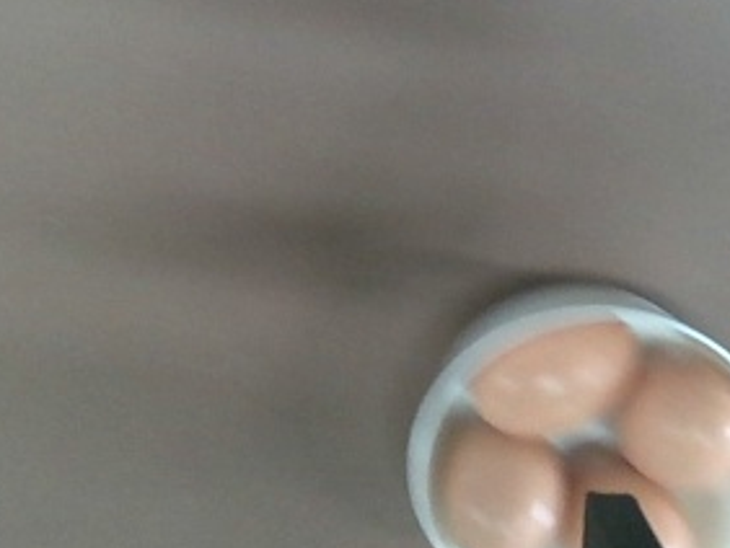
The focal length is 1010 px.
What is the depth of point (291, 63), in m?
0.34
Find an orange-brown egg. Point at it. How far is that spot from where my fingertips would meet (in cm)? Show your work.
Where the fingertips would meet: pixel (297, 515), depth ~ 16.4 cm
Orange-brown egg: pixel (687, 430), depth ~ 31.9 cm
Forward = object depth - fingertip depth = 31.9 - 16.4 = 15.5 cm
Right of the fingertips ~ 11.4 cm
Down from the fingertips ~ 3.0 cm
Total distance = sqrt(forward**2 + right**2 + down**2) = sqrt(15.5**2 + 11.4**2 + 3.0**2) = 19.5 cm
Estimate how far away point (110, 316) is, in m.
0.37
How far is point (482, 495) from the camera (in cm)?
32.9
